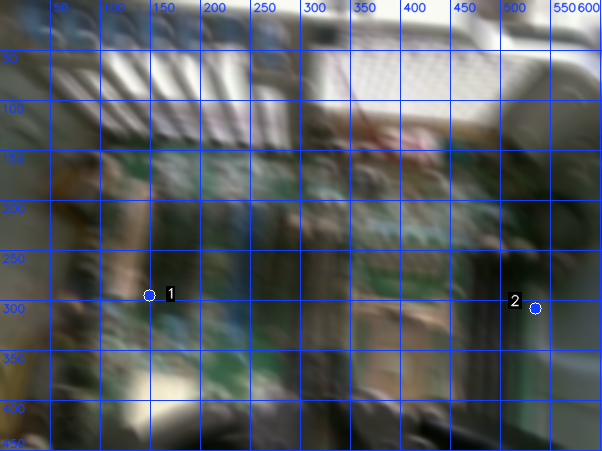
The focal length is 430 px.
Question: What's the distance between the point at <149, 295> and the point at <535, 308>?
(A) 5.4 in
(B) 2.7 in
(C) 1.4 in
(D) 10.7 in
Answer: (D)

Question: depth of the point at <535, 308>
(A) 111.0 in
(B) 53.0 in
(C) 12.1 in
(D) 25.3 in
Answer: (C)

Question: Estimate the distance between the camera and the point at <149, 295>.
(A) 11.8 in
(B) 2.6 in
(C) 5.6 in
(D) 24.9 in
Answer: (A)

